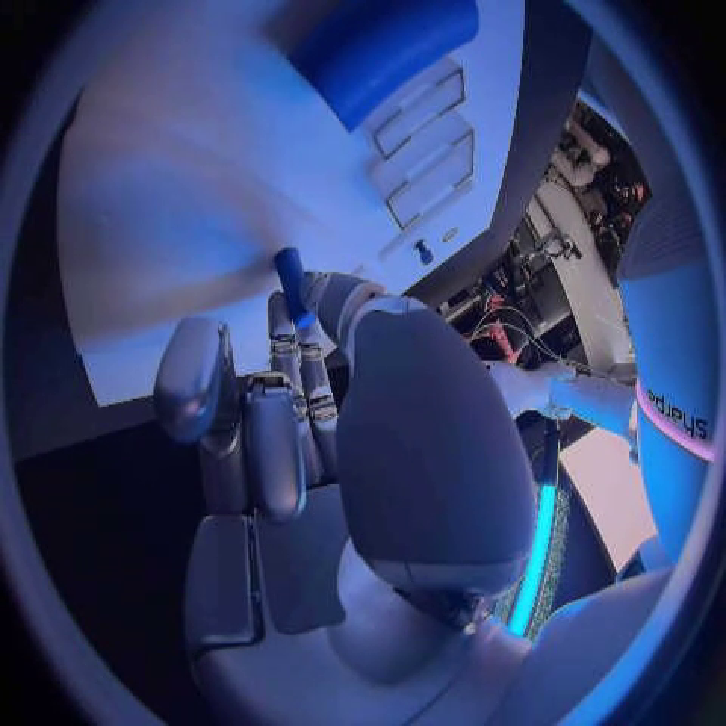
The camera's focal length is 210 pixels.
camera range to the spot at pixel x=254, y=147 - 0.062 m
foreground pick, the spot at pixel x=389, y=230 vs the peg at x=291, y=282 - The peg at x=291, y=282
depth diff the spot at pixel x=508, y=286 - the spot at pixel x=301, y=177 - 0.483 m
